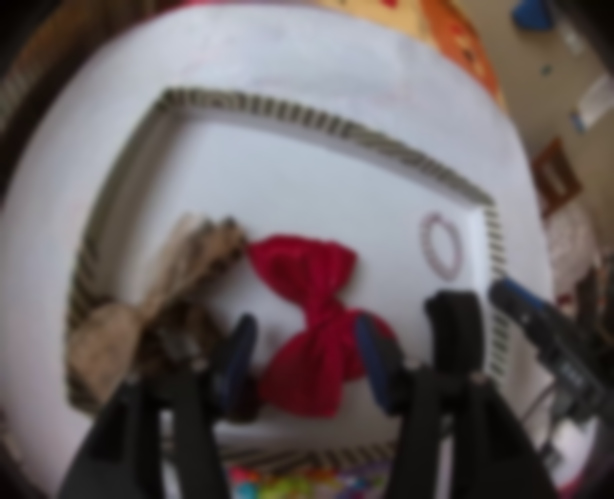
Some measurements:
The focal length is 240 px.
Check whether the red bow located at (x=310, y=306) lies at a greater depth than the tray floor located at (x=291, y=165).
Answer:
No
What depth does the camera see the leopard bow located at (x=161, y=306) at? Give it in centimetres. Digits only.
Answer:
9.9
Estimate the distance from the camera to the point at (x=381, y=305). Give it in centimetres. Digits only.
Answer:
16.5
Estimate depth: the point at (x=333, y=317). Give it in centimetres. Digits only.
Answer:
12.9
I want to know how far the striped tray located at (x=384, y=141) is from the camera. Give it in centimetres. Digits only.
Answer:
16.7
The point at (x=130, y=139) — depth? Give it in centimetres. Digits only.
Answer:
10.6
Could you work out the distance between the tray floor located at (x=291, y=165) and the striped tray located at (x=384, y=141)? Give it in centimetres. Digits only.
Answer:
7.8
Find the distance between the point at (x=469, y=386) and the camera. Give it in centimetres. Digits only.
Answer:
5.8
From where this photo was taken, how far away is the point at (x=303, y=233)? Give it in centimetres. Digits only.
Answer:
16.0
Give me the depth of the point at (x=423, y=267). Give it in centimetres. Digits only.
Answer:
18.4
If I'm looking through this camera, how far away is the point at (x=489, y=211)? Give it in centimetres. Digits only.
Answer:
19.8
